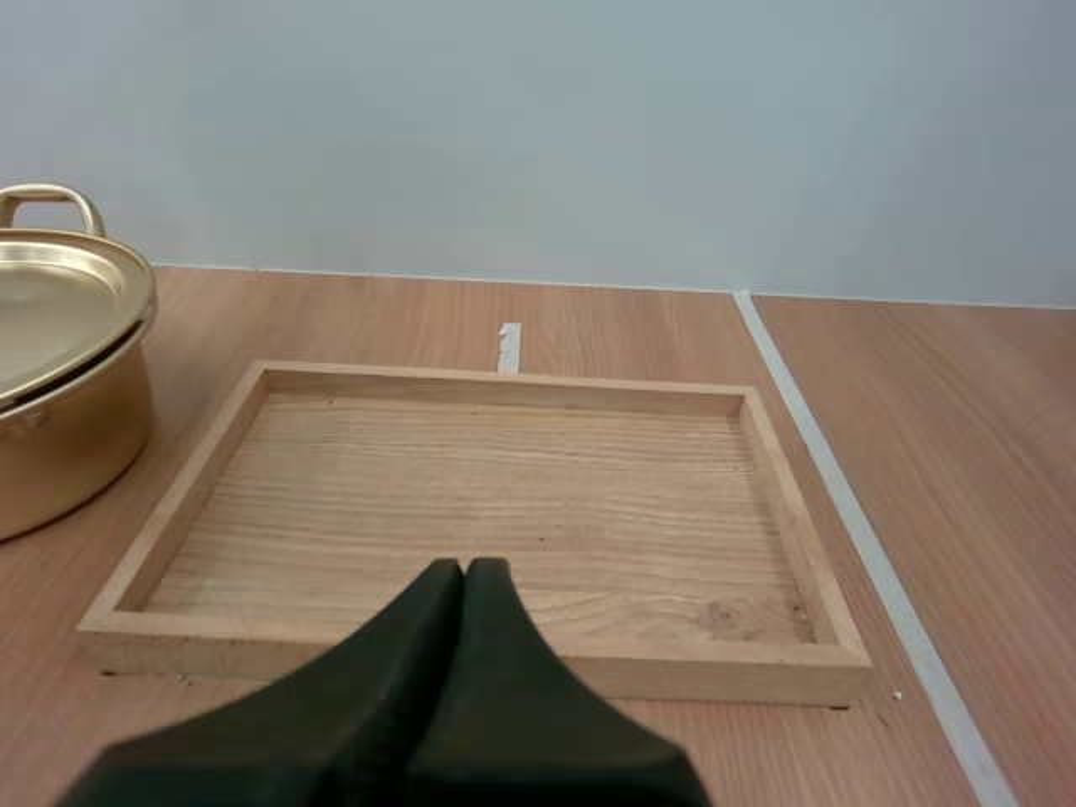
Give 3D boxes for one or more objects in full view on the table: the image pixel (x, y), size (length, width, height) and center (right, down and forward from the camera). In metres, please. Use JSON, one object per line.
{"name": "wooden tray", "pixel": [661, 538], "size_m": [0.256, 0.158, 0.024], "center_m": [-0.018, 0.043, 0.277]}

